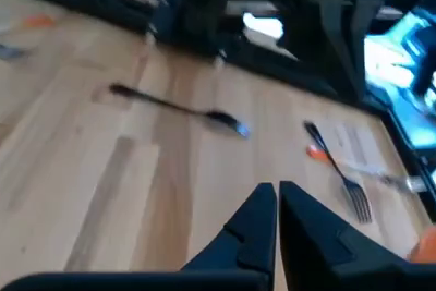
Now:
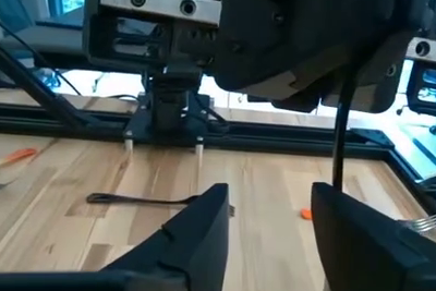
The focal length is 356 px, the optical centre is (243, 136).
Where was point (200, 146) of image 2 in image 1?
[220, 59]
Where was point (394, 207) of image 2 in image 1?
[383, 162]
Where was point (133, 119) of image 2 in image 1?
[156, 13]
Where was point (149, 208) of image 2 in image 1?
[170, 112]
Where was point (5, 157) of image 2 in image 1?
[21, 19]
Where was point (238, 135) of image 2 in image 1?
[257, 58]
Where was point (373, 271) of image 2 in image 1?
on the gripper
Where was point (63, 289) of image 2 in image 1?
on the gripper
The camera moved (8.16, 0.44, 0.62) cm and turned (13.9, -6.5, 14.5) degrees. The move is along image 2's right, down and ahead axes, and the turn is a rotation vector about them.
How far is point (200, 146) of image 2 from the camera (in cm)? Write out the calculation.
Match in image 1: (220, 59)
Lens distortion: small
Without the rotation = (220, 59) rotated by (-13.9, 6.5, -14.5) degrees = (253, 149)
Parallax in x = 253 - 200 = 53 px
Pixels from centre = 253 - 243 = 10 px
Depth = (focal length * move right - pixels from centre * move ahead) / parallax = (356 * 8.16 - 10 * 0.62) / 53 = (2904.96 - 6.2) / 53 = 2898.76 / 53 = 54.7 cm
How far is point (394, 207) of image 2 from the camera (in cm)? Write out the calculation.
Match in image 1: (383, 162)
Lens distortion: small
Without the rotation = (383, 162) rotated by (-13.9, 6.5, -14.5) degrees = (452, 210)
Parallax in x = 452 - 394 = 58 px
Pixels from centre = 452 - 243 = 209 px
Depth = (focal length * move right - pixels from centre * move ahead) / parallax = (356 * 8.16 - 209 * 0.62) / 58 = (2904.96 - 129.58) / 58 = 2775.38 / 58 = 47.9 cm
